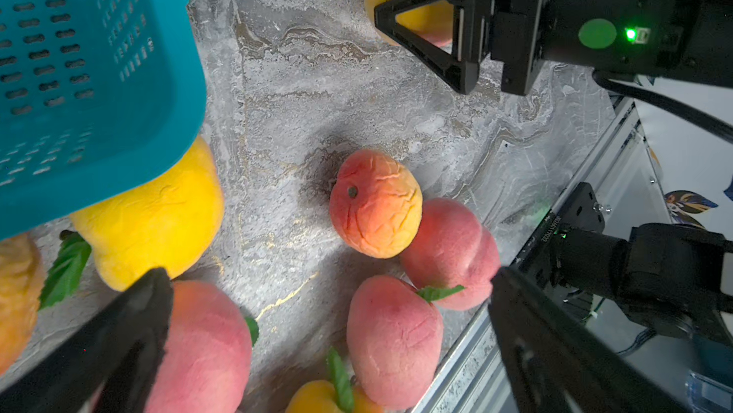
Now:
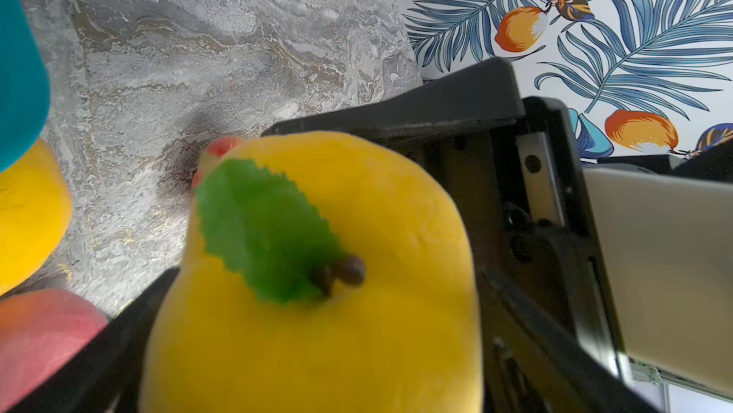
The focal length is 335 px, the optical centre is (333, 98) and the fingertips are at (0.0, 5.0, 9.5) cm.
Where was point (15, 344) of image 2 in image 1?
[172, 334]
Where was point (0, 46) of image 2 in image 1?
[170, 51]
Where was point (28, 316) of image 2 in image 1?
[185, 308]
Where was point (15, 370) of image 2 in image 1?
[171, 360]
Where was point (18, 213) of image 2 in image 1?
[180, 210]
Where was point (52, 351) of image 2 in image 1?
[199, 350]
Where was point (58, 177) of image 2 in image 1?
[214, 177]
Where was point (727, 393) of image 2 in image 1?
out of view
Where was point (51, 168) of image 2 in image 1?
[208, 168]
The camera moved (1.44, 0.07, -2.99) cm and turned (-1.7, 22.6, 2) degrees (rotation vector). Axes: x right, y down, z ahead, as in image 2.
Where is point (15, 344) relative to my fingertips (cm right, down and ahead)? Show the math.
In image 1: (172, 334)
Lens distortion: small
Without the rotation = (172, 334) rotated by (1.7, -22.6, -2) degrees = (-22, 405)
Disparity in y = 405 - 344 = 61 px
Pixels from centre = 405 - 98 = 307 px
Depth = (focal length * move down - pixels from centre * move ahead) / disparity = (335 * 0.07 - 307 * (-2.99)) / 61 = (23.45 - (-917.93)) / 61 = 941.38 / 61 = 15.4 cm
Right of the camera ≈ -14.6 cm
Down from the camera ≈ 10.7 cm
From the fingertips = (right, down, depth) - fingertips = (-14.6, 10.7, 15.4) - (0.0, 5.0, 9.5) = (-14.6, 5.7, 5.9) cm
Between the fingers? no
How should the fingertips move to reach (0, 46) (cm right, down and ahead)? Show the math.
In image 1: (170, 51)
Lens distortion: small
Without the rotation = (170, 51) rotated by (1.7, -22.6, -2) degrees = (-51, 33)
Disparity in x = -51 - 0 = -51 px
Pixels from centre = -51 - 333 = -384 px
Depth = (focal length * move right - pixels from centre * move ahead) / disparity = (335 * 1.44 - (-384) * (-2.99)) / (-51) = (482.4 - 1148.16) / (-51) = -665.76 / (-51) = 13.1 cm
Right of the camera ≈ -13.1 cm
Down from the camera ≈ -1.9 cm
From the fingertips = (right, down, depth) - fingertips = (-13.1, -1.9, 13.1) - (0.0, 5.0, 9.5) = (-13.1, -6.9, 3.6) cm
Between the fingers? no
